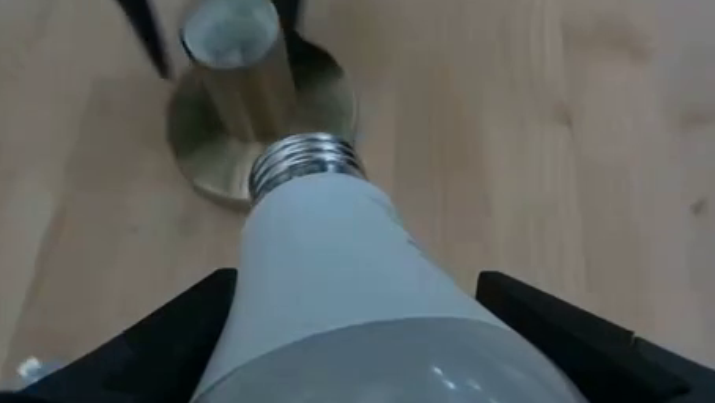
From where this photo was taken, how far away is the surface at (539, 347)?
84 mm

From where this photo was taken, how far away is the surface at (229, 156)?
250 mm

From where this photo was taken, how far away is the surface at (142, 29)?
215 mm

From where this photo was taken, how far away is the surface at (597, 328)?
82 mm

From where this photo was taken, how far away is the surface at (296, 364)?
60 mm

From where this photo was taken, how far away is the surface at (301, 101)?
263 mm

